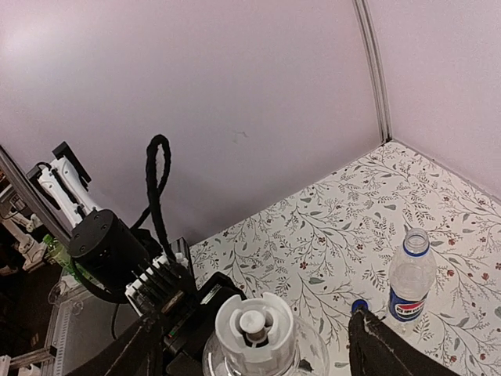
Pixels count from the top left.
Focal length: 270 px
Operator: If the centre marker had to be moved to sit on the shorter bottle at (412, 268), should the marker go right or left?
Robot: right
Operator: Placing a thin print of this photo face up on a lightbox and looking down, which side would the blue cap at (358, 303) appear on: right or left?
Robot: right
